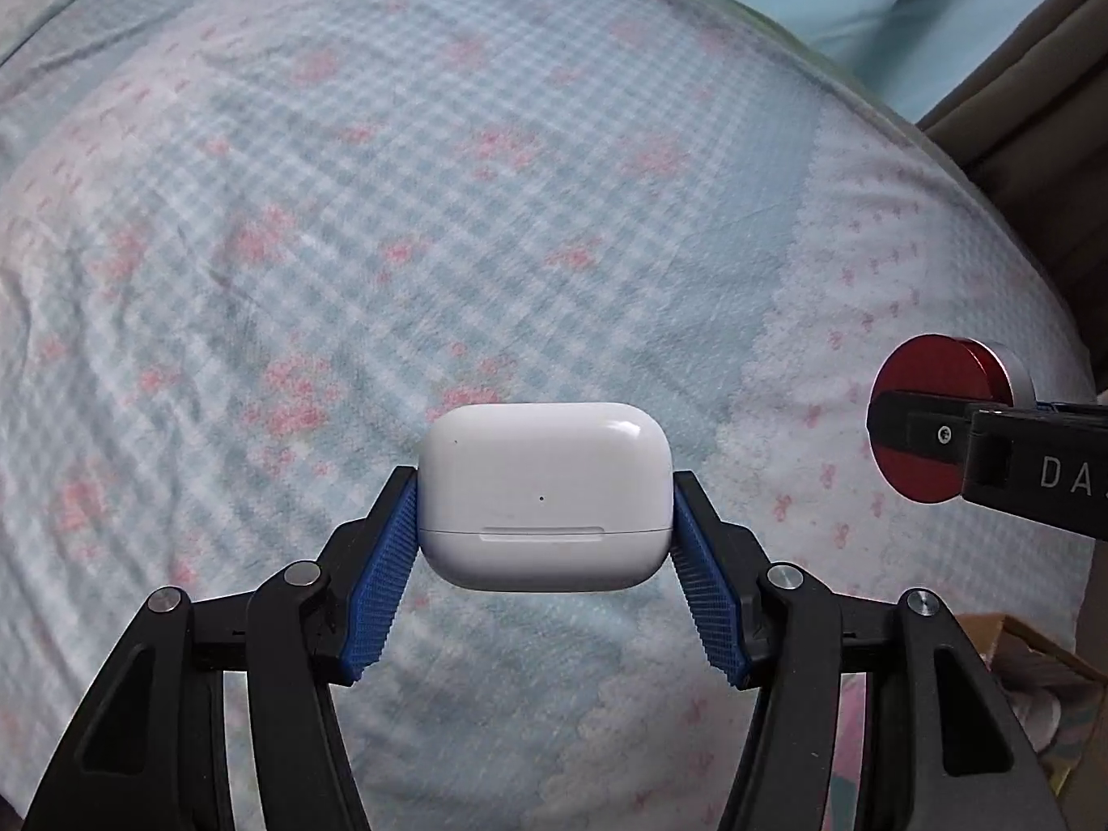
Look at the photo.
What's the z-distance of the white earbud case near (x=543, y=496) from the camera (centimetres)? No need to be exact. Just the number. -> 10
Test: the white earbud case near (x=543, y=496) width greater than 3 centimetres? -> yes
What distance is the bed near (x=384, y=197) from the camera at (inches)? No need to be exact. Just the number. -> 11
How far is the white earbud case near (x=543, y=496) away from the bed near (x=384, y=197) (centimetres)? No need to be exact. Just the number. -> 25
